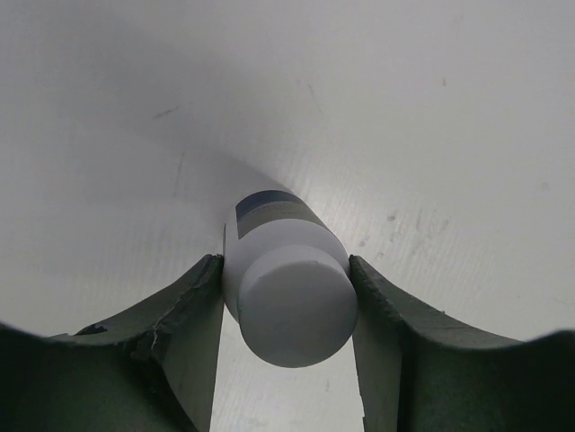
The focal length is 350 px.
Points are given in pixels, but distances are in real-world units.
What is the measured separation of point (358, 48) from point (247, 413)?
22.9 centimetres

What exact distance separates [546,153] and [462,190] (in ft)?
0.220

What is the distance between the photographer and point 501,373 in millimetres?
44

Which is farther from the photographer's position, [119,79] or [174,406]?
[119,79]

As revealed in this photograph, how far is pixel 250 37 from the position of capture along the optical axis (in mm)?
166

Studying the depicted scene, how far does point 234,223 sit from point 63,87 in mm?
95

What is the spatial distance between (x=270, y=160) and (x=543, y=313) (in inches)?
9.89

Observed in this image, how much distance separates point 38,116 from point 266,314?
0.443 feet

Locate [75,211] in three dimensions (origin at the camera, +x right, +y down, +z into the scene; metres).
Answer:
(-0.102, -0.004, 0.168)

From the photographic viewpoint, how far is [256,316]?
0.109 meters

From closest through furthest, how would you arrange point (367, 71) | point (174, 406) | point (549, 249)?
point (174, 406), point (367, 71), point (549, 249)

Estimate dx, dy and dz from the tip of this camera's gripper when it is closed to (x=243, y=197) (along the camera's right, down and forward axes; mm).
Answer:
(-24, -30, 37)

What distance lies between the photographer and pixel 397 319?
80 millimetres

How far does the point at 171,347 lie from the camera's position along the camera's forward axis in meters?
0.078

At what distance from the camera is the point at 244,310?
10.7cm

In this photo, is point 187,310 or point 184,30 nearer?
point 187,310

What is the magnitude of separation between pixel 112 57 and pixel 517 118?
0.752ft

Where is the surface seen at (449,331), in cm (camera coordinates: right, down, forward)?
(3.3, 2.3, 7.1)

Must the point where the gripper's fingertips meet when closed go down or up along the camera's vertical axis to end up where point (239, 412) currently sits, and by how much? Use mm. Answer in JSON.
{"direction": "down", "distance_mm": 107}

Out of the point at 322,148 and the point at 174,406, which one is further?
the point at 322,148

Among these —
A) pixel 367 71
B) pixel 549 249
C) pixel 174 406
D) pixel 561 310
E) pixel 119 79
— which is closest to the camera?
pixel 174 406

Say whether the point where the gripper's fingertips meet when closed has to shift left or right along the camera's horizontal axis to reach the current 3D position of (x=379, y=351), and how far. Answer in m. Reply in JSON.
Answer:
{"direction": "right", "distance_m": 0.024}

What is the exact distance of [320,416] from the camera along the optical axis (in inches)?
9.64

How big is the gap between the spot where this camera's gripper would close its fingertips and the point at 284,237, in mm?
30

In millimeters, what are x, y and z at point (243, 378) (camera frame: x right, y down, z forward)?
(-28, 99, 220)

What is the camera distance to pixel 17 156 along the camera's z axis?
156 mm

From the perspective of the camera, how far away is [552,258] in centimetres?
26.0
